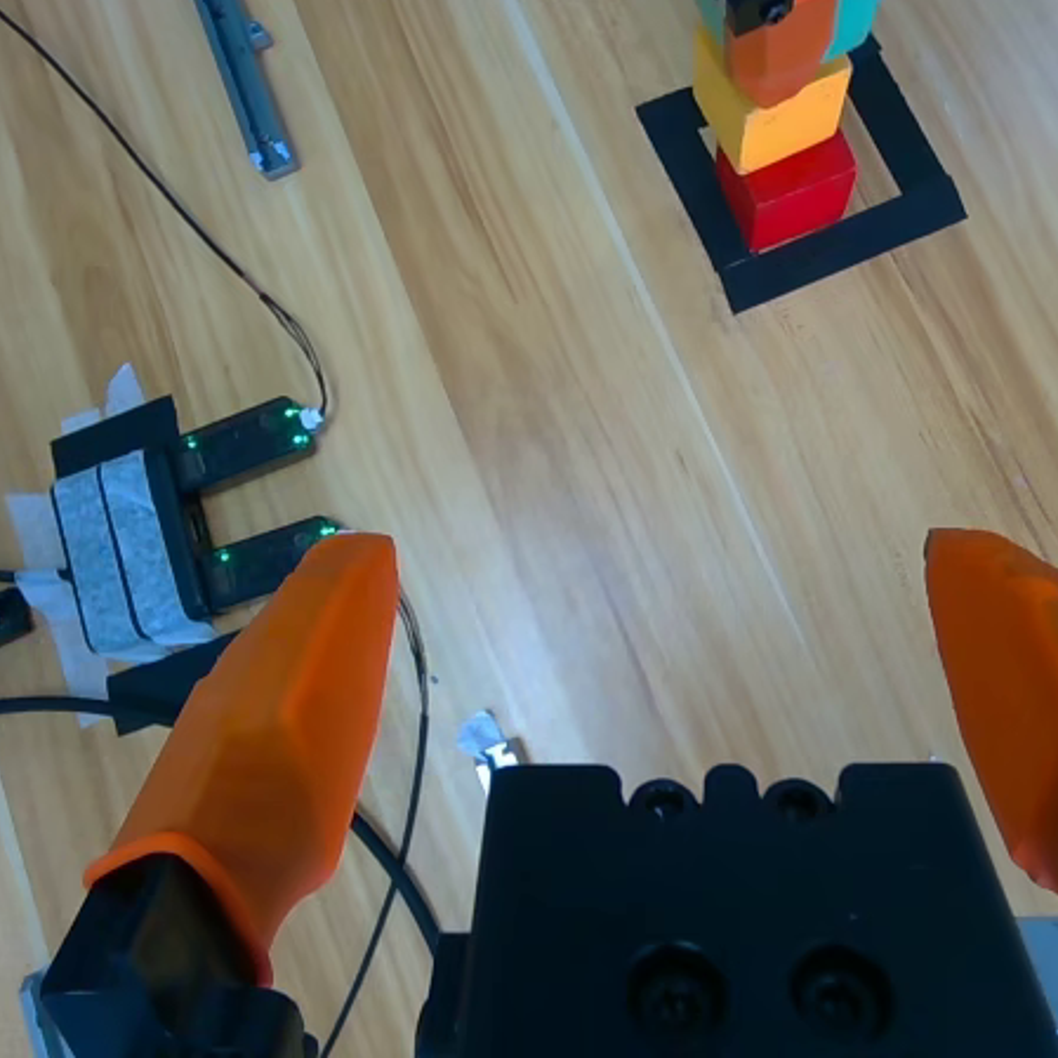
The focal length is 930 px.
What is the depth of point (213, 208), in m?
0.398
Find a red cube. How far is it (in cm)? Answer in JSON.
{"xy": [797, 196], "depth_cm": 33.8}
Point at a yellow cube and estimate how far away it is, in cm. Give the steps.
Position in the image: (755, 137)
Edge pixels: (696, 94), (836, 124)
Span in the image = √((836 - 696)² + (124 - 94)²) = 143 px
Real span ≈ 5.1 cm
Distance from the camera = focal length × real span / span in the image = 930 × 5.1 / 143 = 33.2 cm
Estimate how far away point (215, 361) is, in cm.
38.6
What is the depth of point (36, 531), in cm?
37.9
